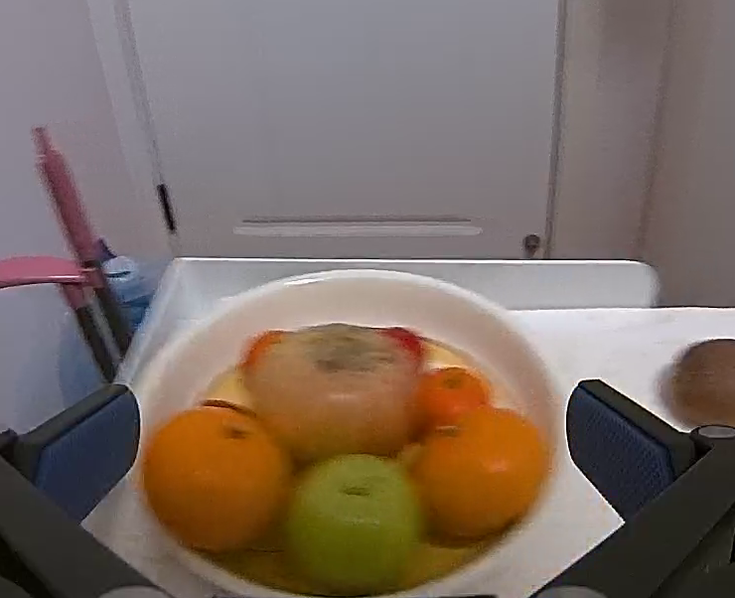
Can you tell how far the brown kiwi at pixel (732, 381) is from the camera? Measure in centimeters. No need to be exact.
It's about 33 cm away.
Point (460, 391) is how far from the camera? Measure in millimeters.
I'd say 332 mm.
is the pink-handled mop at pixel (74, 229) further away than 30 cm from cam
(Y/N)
Y
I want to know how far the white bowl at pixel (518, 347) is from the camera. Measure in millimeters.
358 mm.
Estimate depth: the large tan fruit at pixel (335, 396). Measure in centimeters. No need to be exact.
29 cm, roughly.
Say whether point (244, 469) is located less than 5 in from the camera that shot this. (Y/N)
N
